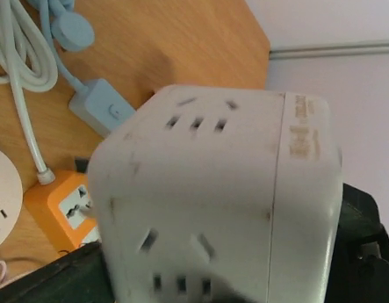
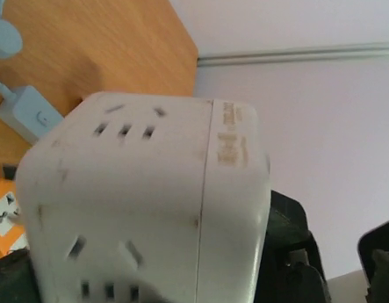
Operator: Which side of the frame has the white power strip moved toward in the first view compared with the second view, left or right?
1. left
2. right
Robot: 2
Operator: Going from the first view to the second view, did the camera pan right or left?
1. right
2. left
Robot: 1
